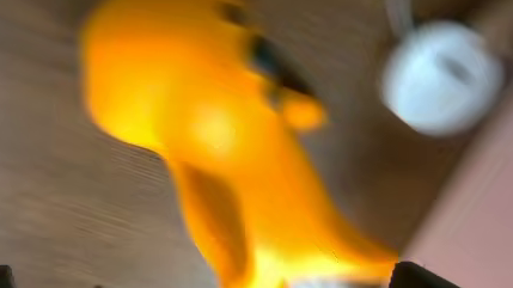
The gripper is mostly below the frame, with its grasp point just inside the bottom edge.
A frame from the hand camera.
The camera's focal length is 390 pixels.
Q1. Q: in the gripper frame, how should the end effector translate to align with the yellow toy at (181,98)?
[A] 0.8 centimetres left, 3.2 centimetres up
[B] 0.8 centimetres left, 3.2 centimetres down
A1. A

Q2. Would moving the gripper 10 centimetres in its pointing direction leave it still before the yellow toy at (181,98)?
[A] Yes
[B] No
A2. B

